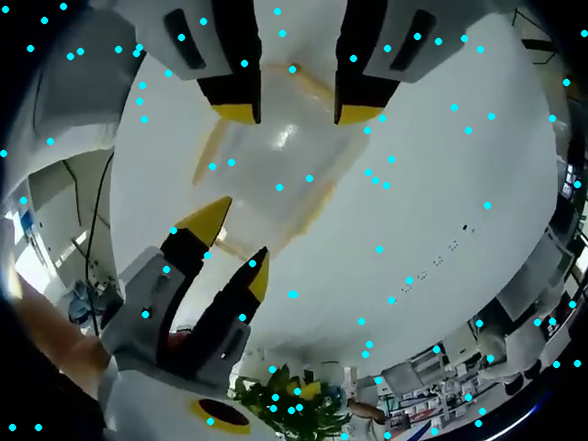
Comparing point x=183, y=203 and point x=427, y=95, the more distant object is point x=183, y=203.
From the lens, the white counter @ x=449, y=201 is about 233mm away.
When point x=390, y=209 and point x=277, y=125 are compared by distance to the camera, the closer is point x=277, y=125.
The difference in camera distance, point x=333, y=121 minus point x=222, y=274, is -117mm.
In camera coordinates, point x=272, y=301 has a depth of 341mm.
